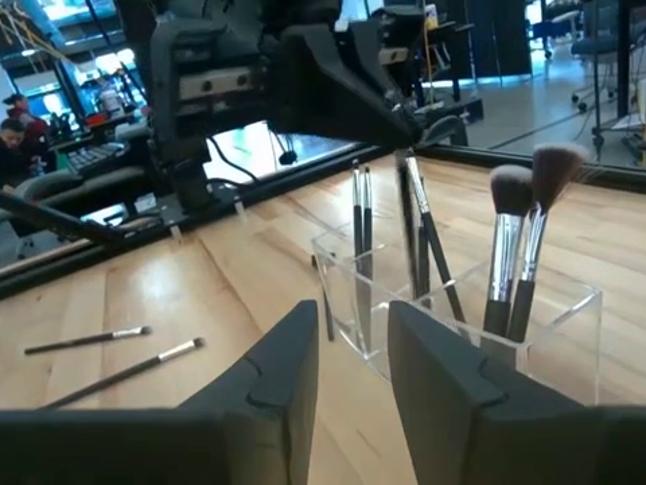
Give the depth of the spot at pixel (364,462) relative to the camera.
roughly 23.6 cm
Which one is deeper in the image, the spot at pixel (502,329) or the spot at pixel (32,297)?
the spot at pixel (32,297)
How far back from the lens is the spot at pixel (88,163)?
roughly 100.7 cm
